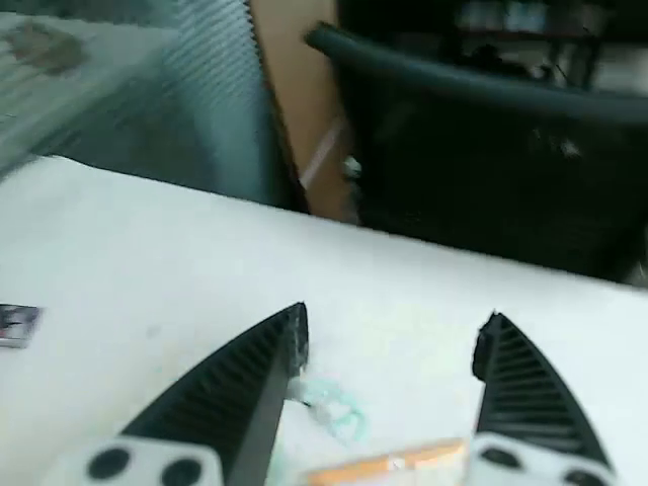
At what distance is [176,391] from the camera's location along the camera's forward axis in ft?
0.30

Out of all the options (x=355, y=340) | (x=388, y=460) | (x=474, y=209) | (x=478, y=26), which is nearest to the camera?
(x=388, y=460)

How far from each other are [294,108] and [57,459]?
938mm

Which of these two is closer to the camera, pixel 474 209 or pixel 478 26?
pixel 474 209

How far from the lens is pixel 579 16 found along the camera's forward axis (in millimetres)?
1090

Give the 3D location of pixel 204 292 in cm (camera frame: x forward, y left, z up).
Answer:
(50.1, 14.3, -5.4)

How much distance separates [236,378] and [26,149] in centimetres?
76.2

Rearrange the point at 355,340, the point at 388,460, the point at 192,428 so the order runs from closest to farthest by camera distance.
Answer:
the point at 192,428 → the point at 388,460 → the point at 355,340

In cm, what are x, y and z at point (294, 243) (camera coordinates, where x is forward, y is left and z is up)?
(54.0, 4.7, 0.0)

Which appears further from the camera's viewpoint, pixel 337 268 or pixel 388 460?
pixel 337 268

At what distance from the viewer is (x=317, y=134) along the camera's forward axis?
50.92 inches

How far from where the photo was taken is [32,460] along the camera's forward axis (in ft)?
1.27

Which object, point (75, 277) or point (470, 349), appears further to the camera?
point (75, 277)

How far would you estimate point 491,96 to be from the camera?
429 mm

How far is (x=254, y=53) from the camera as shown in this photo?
42.02 inches

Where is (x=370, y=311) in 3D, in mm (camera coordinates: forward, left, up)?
(472, -37, -71)

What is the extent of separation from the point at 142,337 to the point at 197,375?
0.41 meters

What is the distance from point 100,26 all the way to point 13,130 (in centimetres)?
22.2

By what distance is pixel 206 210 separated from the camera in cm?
58.5

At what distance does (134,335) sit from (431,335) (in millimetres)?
301

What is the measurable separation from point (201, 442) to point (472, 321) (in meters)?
0.41

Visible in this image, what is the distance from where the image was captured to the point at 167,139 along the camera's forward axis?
3.106 ft

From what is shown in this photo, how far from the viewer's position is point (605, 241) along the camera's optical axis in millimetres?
636
